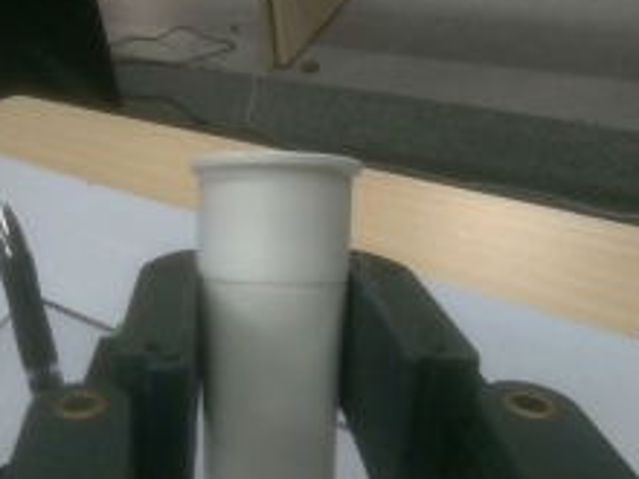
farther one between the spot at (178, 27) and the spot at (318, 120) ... The spot at (178, 27).
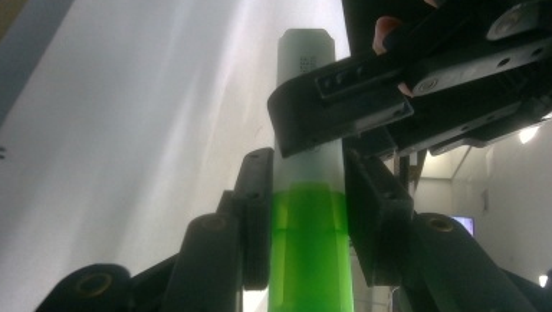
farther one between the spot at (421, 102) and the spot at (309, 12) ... The spot at (309, 12).
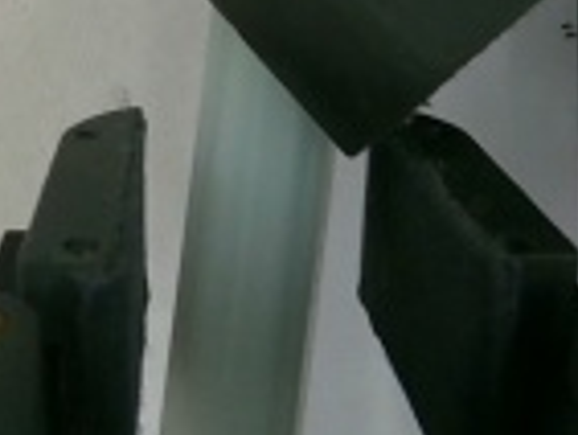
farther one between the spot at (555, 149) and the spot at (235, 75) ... The spot at (555, 149).
